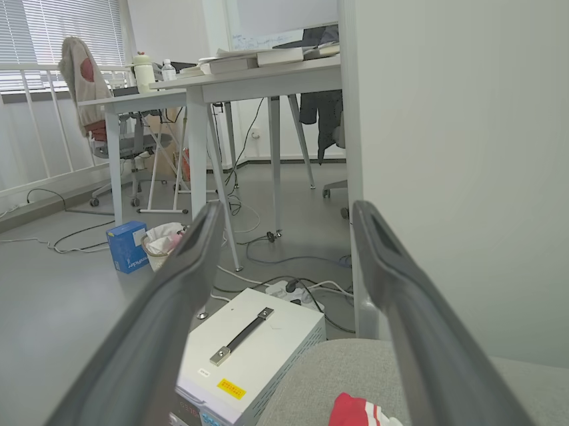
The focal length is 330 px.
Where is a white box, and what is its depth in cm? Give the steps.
Location: (248, 353)
Edge pixels: (196, 412), (286, 300)
Size in pixels = √((286 − 196)² + (412 − 300)²) = 144 px
Real size ≈ 32.1 cm
Depth = focal length × real size / size in pixels = 330 × 32.1 / 144 = 73.6 cm
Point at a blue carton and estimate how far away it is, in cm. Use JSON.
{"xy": [126, 247], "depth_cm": 143.5}
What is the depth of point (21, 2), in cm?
218.4
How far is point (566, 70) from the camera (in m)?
0.422
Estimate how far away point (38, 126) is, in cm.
238.1
